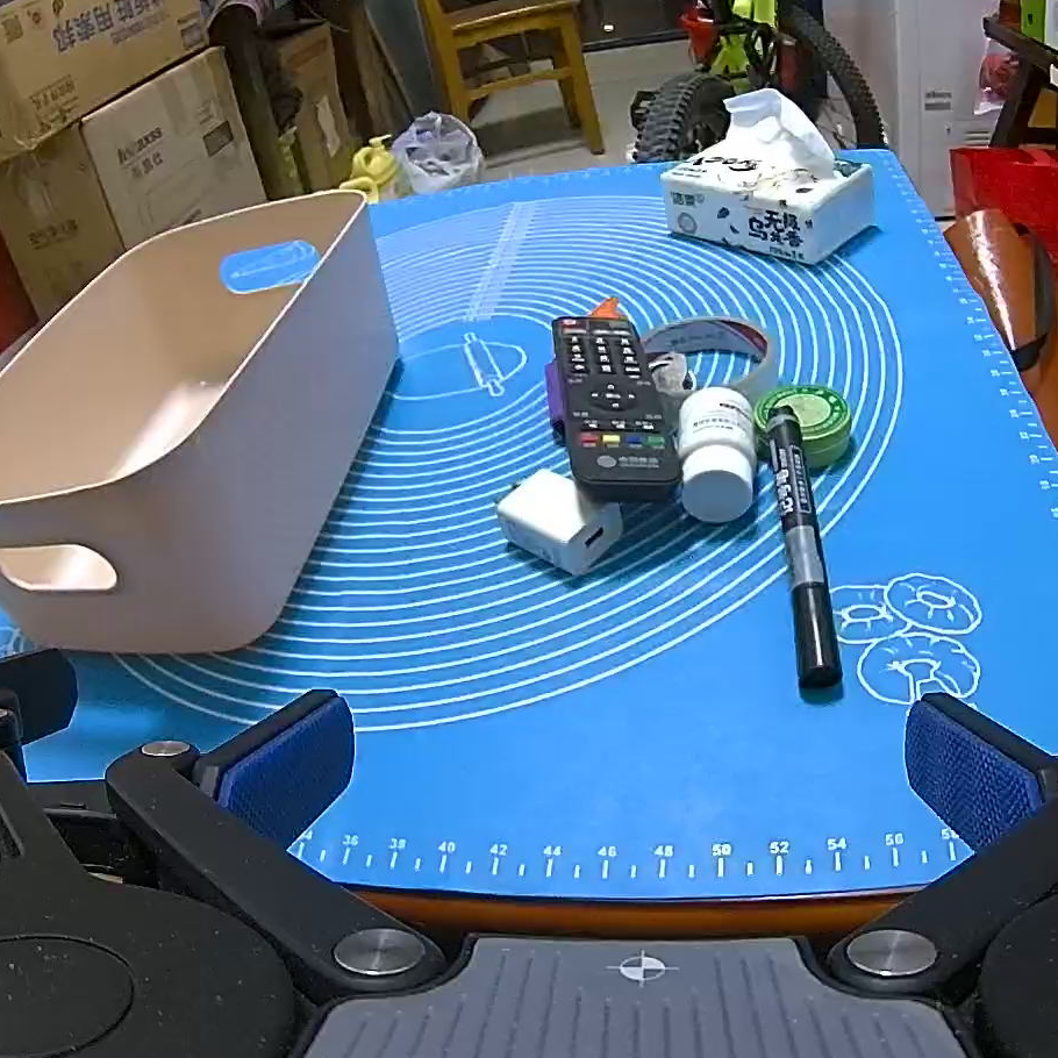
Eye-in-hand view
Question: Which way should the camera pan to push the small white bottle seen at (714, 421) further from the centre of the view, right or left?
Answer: left

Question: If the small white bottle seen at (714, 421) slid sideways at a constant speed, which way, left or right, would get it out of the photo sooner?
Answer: right

